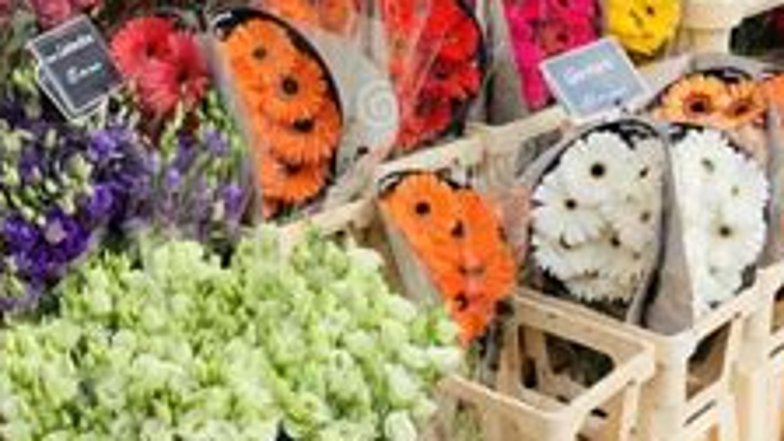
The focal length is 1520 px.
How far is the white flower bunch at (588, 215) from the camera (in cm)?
260.5
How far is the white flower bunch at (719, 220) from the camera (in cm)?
262.3
